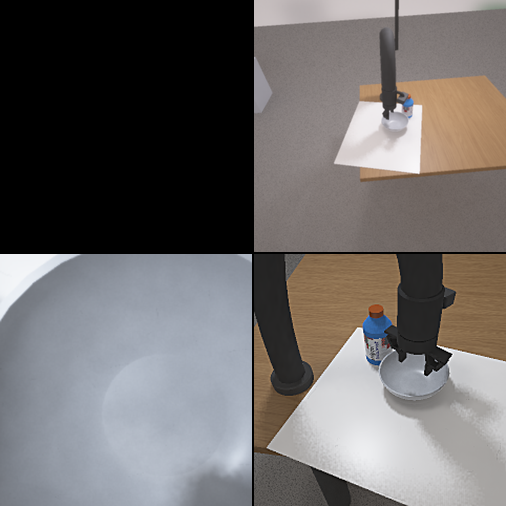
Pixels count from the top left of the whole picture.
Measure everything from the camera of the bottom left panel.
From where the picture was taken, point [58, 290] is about six inches away.
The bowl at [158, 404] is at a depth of seven inches.
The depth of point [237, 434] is seven inches.
